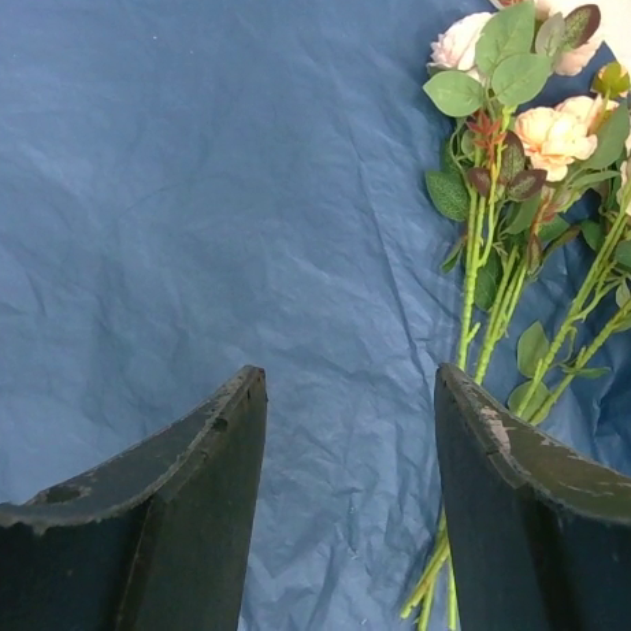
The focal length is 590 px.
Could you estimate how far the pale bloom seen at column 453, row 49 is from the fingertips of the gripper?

Looks like 33 cm.

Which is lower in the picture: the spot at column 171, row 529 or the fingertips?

In the picture, the spot at column 171, row 529 appears lower than the fingertips.

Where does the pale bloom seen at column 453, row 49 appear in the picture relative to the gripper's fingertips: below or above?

In the picture, the pale bloom seen at column 453, row 49 is above the gripper's fingertips.

